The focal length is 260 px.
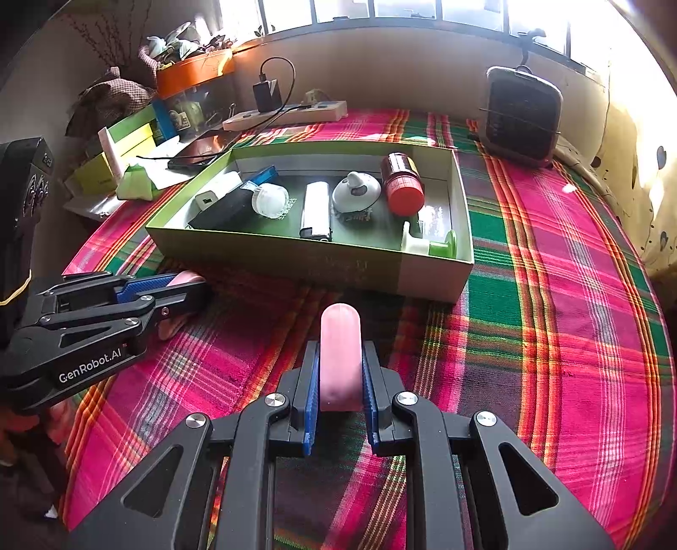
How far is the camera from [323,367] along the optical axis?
103mm

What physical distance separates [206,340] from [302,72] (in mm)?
618

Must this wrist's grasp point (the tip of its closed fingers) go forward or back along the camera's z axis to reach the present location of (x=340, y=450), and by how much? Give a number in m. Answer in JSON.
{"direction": "back", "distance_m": 0.029}

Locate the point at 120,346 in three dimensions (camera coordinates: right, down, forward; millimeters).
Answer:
(-95, 28, 82)

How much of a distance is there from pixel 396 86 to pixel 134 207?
53.6cm

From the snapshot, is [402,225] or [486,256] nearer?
[486,256]

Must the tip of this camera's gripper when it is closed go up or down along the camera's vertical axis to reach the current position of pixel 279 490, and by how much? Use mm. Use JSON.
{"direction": "down", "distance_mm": 57}

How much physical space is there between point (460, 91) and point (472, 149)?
0.729ft

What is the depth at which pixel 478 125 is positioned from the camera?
10.89 inches

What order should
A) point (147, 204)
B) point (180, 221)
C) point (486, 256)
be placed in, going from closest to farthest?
point (486, 256)
point (180, 221)
point (147, 204)

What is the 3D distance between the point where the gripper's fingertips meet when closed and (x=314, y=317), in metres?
0.028

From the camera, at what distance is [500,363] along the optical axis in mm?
114

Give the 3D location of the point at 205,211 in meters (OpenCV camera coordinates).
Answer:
(-0.104, -0.057, 0.180)

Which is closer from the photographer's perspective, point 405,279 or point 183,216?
point 405,279

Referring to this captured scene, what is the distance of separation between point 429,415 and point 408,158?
0.646ft

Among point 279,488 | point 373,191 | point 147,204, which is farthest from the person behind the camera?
point 147,204

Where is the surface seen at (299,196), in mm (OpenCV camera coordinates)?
(-34, -79, 226)

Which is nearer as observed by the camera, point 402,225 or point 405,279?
point 405,279

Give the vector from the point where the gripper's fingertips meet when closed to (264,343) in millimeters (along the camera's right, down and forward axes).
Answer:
(-42, -3, 9)

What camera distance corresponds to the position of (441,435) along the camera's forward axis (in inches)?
2.37

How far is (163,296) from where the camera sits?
0.126 m

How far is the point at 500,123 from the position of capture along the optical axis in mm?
242

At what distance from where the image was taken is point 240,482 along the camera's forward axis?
0.146 feet

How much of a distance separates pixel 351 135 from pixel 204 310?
0.311 m

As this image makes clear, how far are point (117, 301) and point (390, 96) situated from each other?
0.577 meters

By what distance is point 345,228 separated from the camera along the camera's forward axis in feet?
0.626

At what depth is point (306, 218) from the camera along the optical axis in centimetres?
18.5
